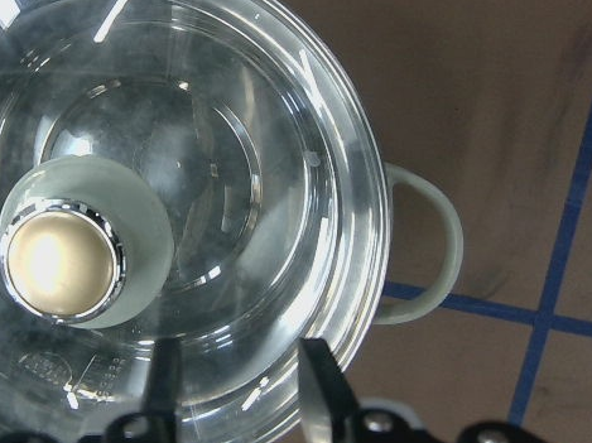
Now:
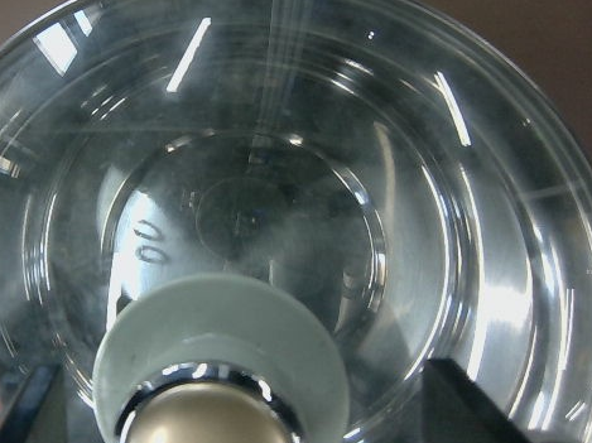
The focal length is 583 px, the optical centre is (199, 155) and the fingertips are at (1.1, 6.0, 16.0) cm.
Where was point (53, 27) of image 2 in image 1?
out of view
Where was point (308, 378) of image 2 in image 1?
[143, 226]
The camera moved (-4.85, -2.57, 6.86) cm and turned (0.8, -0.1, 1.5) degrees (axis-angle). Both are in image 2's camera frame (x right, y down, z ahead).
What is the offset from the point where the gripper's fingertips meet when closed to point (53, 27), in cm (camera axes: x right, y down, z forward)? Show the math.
In image 1: out of view, so can't triangulate
Estimated depth ≈ 18.5 cm
Right of the camera = (x − centre x) × depth / focal length = (53 − 199) × 18.5 / 583 = -4.6 cm
Down from the camera = (y − centre y) × depth / focal length = (27 − 155) × 18.5 / 583 = -4.1 cm
From the fingertips = (right, down, depth) − fingertips = (-4.6, -4.1, 18.5) − (1.1, 6.0, 16.0) = (-5.7, -10.1, 2.5) cm
Between the fingers? no
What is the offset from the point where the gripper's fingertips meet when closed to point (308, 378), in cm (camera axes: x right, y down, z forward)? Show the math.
In image 1: (143, 226)
Lens distortion: small
Corrected for the turn = (143, 226) rotated by (-0.8, 0.1, -1.5) degrees = (146, 236)
Disparity in x = 146 − 308 = -162 px
Pixels from centre = 146 − 199 = -53 px
Depth = (focal length × move right − pixels from centre × move ahead) / disparity = (583 × (-4.85) − (-53) × 6.86) / (-162) = (-2827.55 − (-363.58)) / (-162) = -2463.97 / (-162) = 15.2 cm
Right of the camera = (x − centre x) × depth / focal length = (308 − 199) × 15.2 / 583 = 2.8 cm
Down from the camera = (y − centre y) × depth / focal length = (378 − 155) × 15.2 / 583 = 5.8 cm
From the fingertips = (right, down, depth) − fingertips = (2.8, 5.8, 15.2) − (1.1, 6.0, 16.0) = (1.7, -0.2, -0.8) cm
Between the fingers? yes
